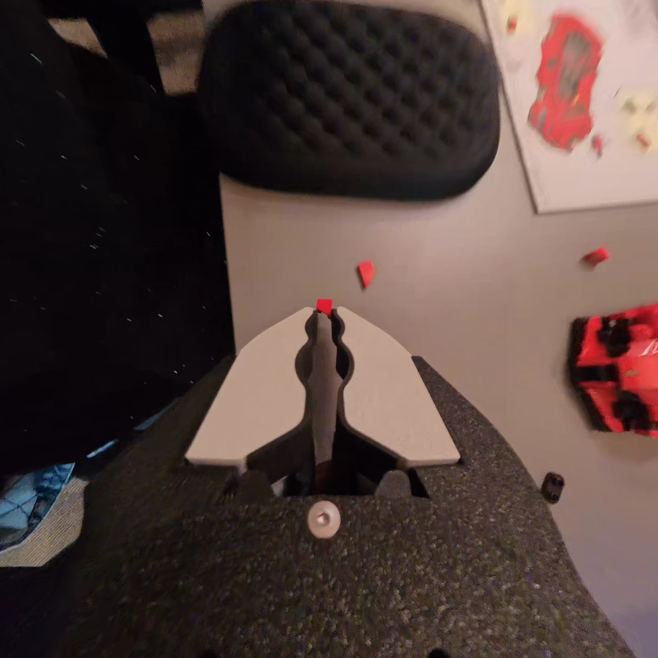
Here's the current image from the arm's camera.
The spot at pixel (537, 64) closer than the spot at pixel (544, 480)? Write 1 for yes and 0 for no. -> 0
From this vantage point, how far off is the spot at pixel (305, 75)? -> Approximately 0.160 m
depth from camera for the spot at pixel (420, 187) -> Approximately 0.160 m
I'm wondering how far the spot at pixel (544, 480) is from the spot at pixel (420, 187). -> Approximately 0.175 m
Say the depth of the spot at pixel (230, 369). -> Approximately 0.089 m
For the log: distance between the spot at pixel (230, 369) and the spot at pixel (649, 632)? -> Approximately 0.244 m
